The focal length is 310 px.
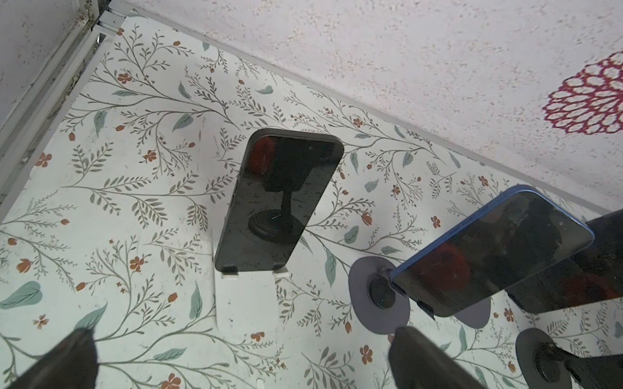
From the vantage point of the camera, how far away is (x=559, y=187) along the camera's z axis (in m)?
0.65

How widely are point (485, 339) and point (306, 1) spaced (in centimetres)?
45.3

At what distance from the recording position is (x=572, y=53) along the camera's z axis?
0.44m

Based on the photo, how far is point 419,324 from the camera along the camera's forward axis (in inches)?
16.02

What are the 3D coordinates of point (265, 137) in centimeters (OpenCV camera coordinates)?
(-3.1, -3.5, 19.5)

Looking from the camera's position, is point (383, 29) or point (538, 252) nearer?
point (538, 252)

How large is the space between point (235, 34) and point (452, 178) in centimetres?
38.7

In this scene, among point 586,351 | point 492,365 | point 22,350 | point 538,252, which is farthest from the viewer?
point 586,351

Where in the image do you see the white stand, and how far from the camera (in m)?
[246, 300], 0.312 m

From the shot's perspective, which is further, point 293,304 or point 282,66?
point 282,66

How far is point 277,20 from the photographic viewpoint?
401 mm

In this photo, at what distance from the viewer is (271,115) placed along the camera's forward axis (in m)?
0.41

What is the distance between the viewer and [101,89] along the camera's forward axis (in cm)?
31.7

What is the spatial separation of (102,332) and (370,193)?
34.0 centimetres

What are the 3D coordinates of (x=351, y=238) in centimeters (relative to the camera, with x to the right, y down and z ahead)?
(4.4, 4.9, 40.4)

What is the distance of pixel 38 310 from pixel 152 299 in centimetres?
9.4

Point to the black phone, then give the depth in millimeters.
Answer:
[276, 201], 237 millimeters

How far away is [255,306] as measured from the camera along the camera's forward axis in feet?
1.03

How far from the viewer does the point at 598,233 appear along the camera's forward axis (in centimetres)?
35.3
